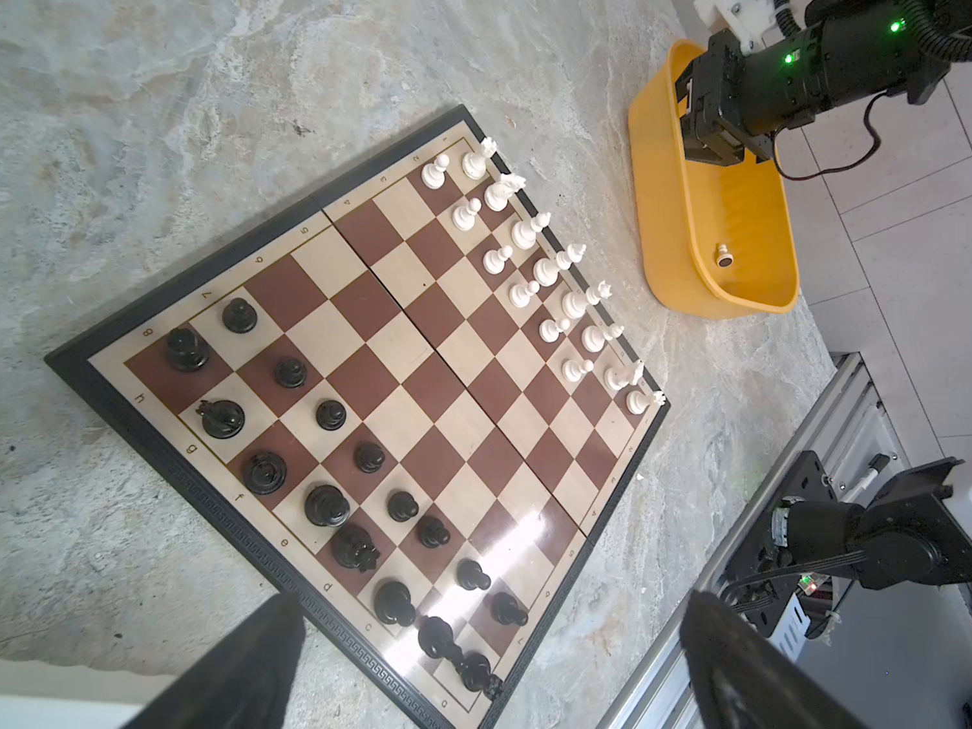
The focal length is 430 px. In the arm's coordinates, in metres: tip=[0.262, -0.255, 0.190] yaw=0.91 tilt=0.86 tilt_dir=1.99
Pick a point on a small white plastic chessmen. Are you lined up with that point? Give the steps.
Small white plastic chessmen: at (525, 232)
Spot straight below the gripper: (341, 546)
Offset right in the picture ≈ 0.112 m
Offset up in the picture ≈ 0.200 m
Picture right, in the arm's axes = (cos(yaw), sin(yaw)) = (cos(0.91), sin(0.91)) = (0.614, 0.790)
Picture up, in the arm's axes = (-sin(yaw), cos(yaw)) = (-0.790, 0.614)
Move = offset right * picture right + offset up * picture up = 0.112 * (0.614, 0.790) + 0.200 * (-0.790, 0.614) = (-0.089, 0.211) m
Target = tip + move = (0.262, -0.255) + (-0.089, 0.211) = (0.173, -0.044) m
Length of the move = sqrt((-0.089)^2 + 0.211^2) = 0.229 m
Lined up (within 0.02 m)? 0.229 >= 0.02, so no
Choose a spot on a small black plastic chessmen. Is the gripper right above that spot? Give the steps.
Small black plastic chessmen: at (326, 503)
Spot straight below the gripper: (341, 546)
Offset right in the picture ≈ -0.012 m
Offset up in the picture ≈ 0.020 m
Picture right, in the arm's axes = (cos(yaw), sin(yaw)) = (cos(0.91), sin(0.91)) = (0.614, 0.790)
Picture up, in the arm's axes = (-sin(yaw), cos(yaw)) = (-0.790, 0.614)
Move = offset right * picture right + offset up * picture up = -0.012 * (0.614, 0.790) + 0.020 * (-0.790, 0.614) = (-0.023, 0.003) m
Target = tip + move = (0.262, -0.255) + (-0.023, 0.003) = (0.239, -0.252) m
Length of the move = sqrt((-0.023)^2 + 0.003^2) = 0.023 m
Lined up (within 0.02 m)? 0.023 >= 0.02, so no
